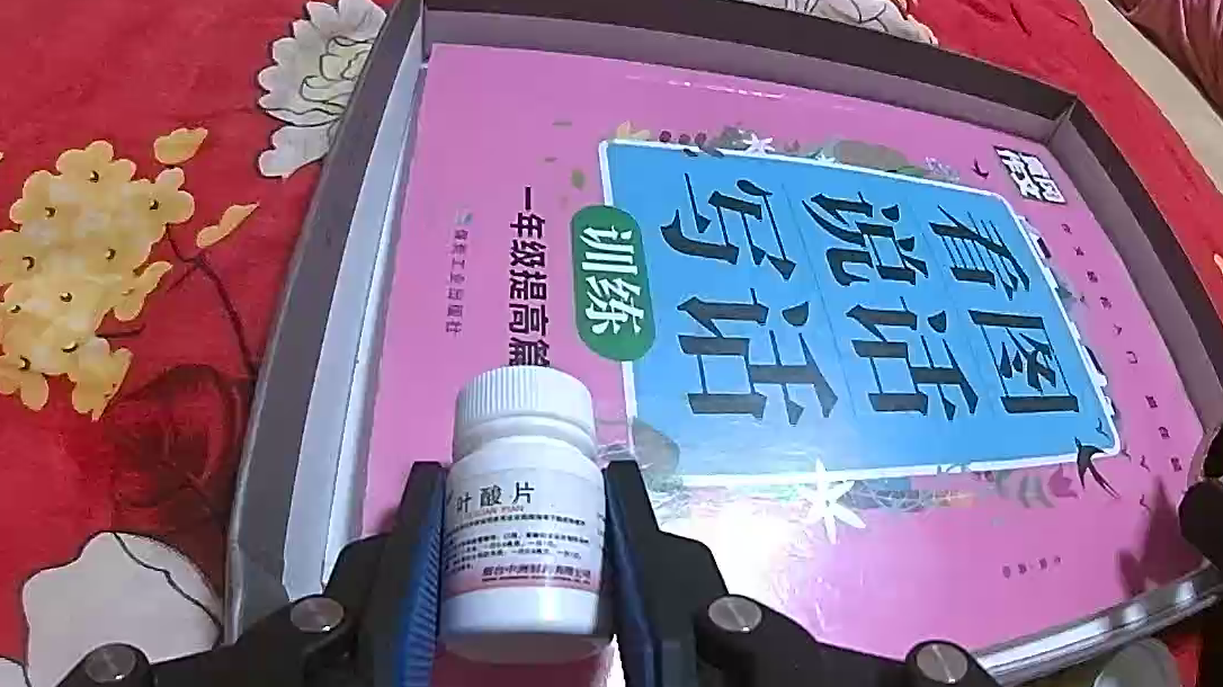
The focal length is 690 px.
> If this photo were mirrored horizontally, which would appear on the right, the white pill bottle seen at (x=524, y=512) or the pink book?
the white pill bottle
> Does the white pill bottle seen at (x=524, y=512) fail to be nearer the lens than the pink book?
no
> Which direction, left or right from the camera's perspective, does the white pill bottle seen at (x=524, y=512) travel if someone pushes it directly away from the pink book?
left
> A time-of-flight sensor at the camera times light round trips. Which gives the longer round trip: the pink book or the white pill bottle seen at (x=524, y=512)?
the pink book
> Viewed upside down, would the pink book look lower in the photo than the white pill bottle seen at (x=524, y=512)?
yes
